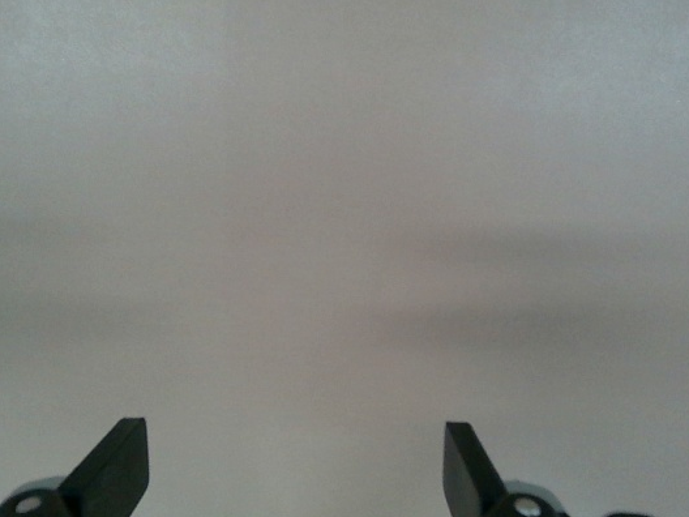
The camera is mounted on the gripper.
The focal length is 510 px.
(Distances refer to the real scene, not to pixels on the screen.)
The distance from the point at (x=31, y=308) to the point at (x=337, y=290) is 310 mm.
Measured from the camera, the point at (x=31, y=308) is 503 mm away.
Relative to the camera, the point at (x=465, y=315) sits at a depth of 522 mm.
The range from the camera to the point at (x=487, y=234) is 501 mm.
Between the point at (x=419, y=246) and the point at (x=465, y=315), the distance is 88 mm.
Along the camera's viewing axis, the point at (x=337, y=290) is 510 mm out.
